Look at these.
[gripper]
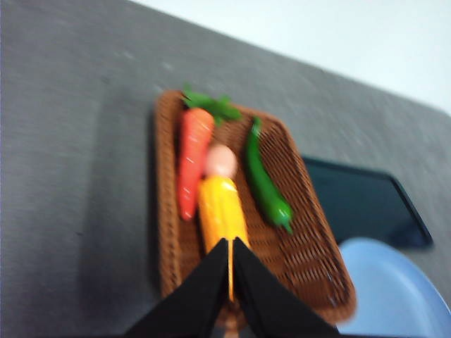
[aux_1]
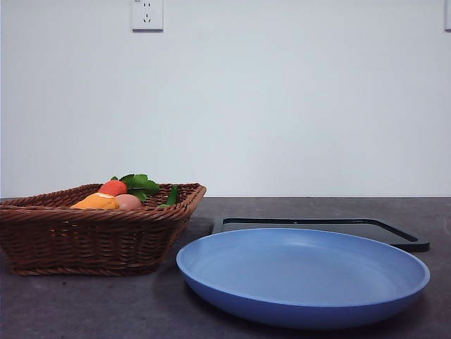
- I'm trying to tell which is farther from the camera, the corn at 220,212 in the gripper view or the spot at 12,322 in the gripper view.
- The corn at 220,212 in the gripper view.
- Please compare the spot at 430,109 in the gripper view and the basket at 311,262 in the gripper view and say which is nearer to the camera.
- The basket at 311,262 in the gripper view.
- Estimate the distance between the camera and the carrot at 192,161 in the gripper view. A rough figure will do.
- Approx. 371 millimeters.
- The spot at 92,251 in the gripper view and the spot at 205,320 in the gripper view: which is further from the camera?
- The spot at 92,251 in the gripper view.
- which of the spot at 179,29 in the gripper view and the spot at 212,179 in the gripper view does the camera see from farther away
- The spot at 179,29 in the gripper view.
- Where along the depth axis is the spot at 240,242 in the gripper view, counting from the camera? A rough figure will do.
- Approx. 115 millimeters.
